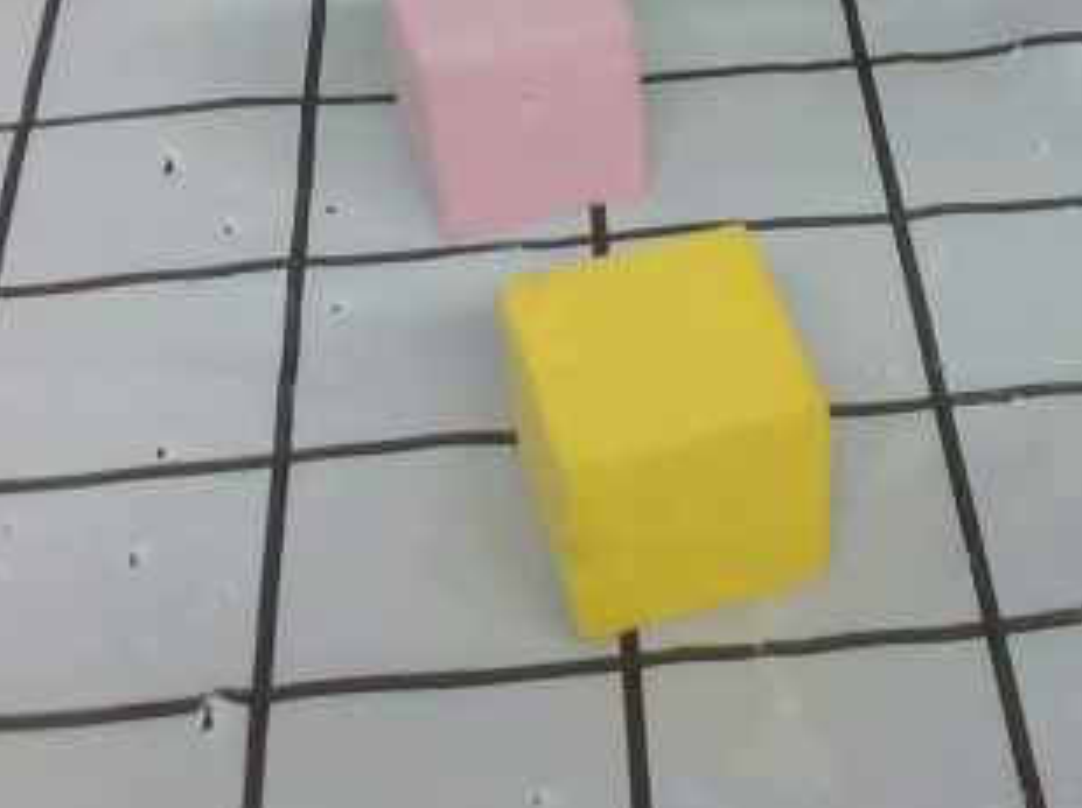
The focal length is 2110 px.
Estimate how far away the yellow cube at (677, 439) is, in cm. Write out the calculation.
True size ≈ 4.9 cm
Endpoints: (629, 255), (721, 607)
Size in the image = √((721 - 629)² + (607 - 255)²) = 364 px
Depth = focal length · true size / size in the image = 2110 · 4.9 / 364 = 28.4 cm
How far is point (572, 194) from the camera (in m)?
0.342
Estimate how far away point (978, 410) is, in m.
0.311
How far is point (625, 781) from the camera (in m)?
0.266
